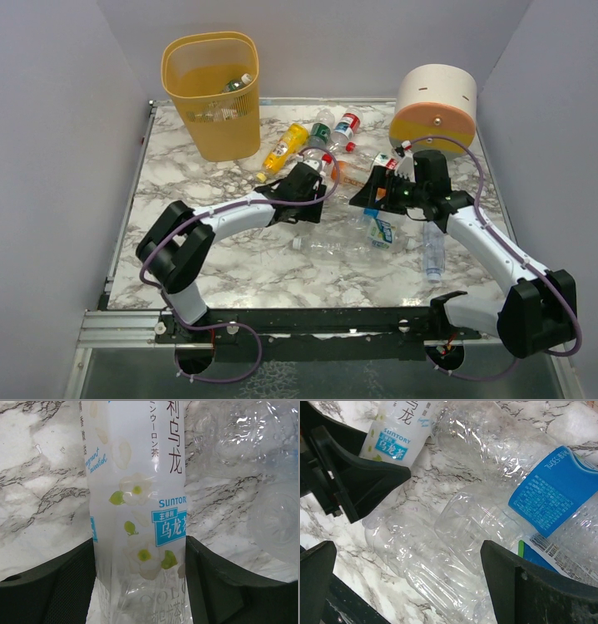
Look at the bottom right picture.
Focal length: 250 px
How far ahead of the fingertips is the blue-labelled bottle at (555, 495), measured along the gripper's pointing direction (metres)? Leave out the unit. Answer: 0.033
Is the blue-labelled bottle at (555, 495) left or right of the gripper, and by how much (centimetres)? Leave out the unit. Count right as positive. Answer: 9.9
